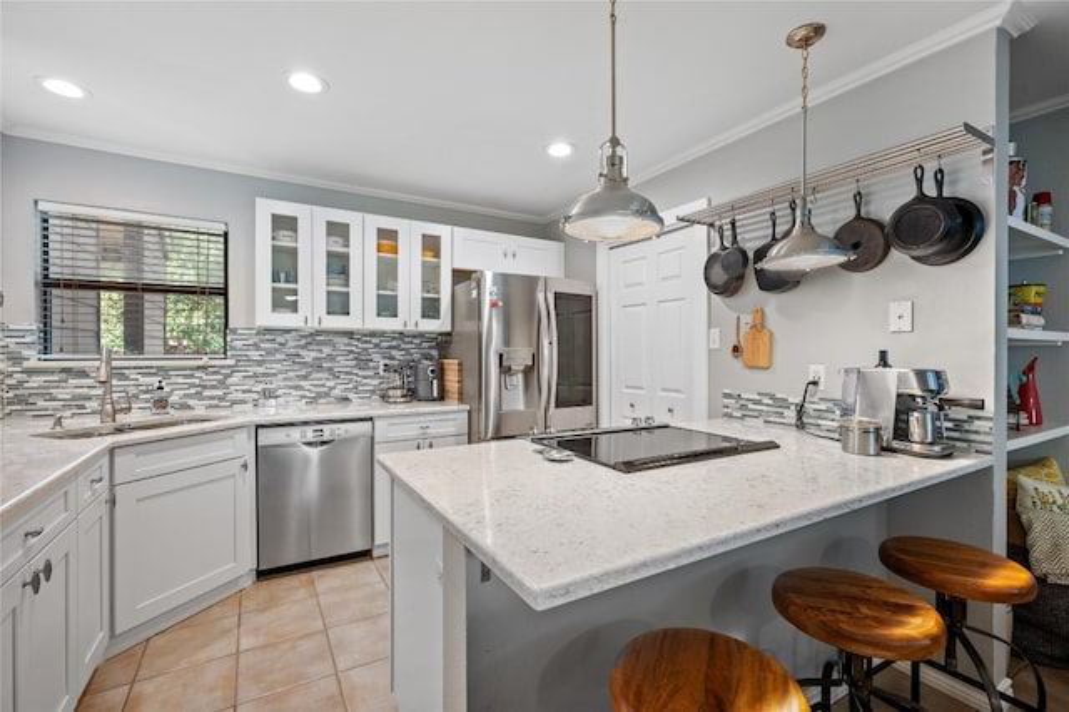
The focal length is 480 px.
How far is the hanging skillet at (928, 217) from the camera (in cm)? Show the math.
Endpoints: (924, 168), (888, 240)
Actual size ≈ 29.3 cm
Size in the image = √((924 - 888)² + (240 - 168)²) = 80 px
Distance = focal length × actual size / size in the image = 480 × 29.3 / 80 = 175.8 cm
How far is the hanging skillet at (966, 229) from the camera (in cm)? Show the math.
Endpoints: (942, 169), (917, 262)
Actual size ≈ 33.7 cm
Size in the image = √((942 - 917)² + (262 - 169)²) = 96 px
Distance = focal length × actual size / size in the image = 480 × 33.7 / 96 = 168.5 cm
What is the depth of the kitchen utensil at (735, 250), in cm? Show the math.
Endpoints: (735, 220), (725, 272)
Actual size ≈ 27.0 cm
Size in the image = √((735 - 725)² + (272 - 220)²) = 53 px
Distance = focal length × actual size / size in the image = 480 × 27.0 / 53 = 244.5 cm
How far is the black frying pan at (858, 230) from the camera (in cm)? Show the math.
Endpoints: (857, 188), (874, 268)
Actual size ≈ 33.7 cm
Size in the image = √((874 - 857)² + (268 - 188)²) = 82 px
Distance = focal length × actual size / size in the image = 480 × 33.7 / 82 = 197.3 cm
